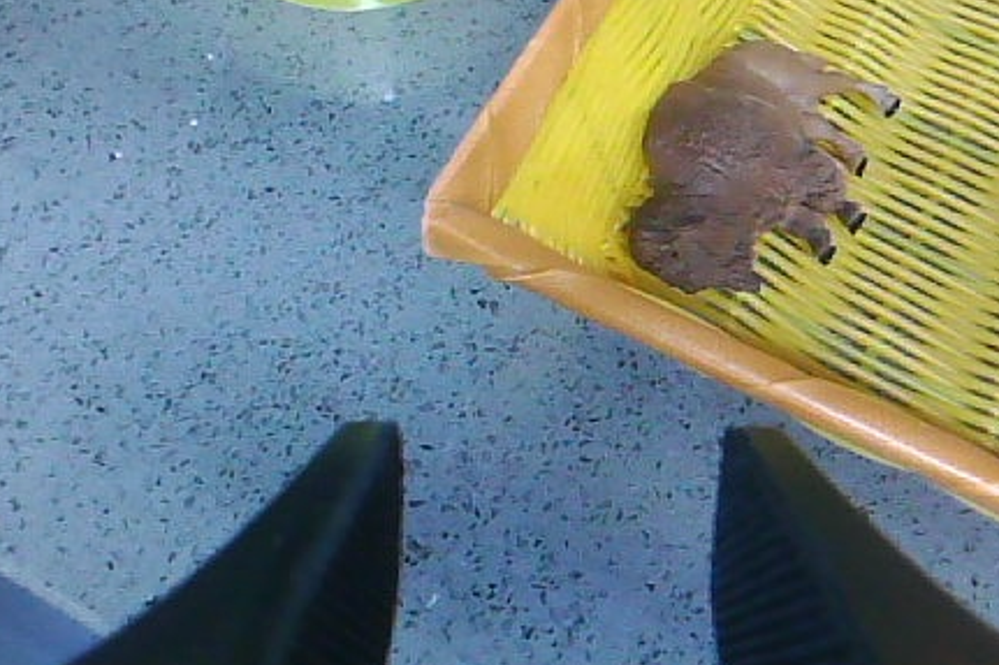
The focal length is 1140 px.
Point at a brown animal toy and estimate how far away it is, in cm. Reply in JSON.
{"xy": [745, 156], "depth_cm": 29.2}
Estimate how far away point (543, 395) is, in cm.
30.4
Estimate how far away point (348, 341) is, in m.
0.31
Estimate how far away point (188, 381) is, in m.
0.30
